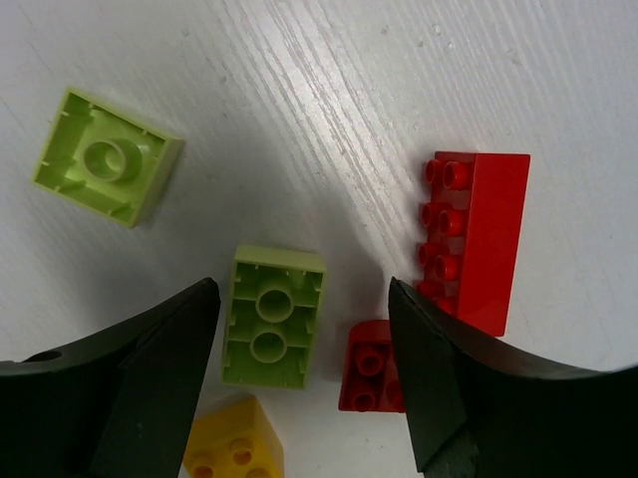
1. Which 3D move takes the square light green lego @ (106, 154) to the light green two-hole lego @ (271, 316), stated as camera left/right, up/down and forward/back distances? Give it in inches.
2 inches to the right, 2 inches down, 1 inch forward
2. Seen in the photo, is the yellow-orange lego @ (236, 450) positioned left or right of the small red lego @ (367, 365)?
left
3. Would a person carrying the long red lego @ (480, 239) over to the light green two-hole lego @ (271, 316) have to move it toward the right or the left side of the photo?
left
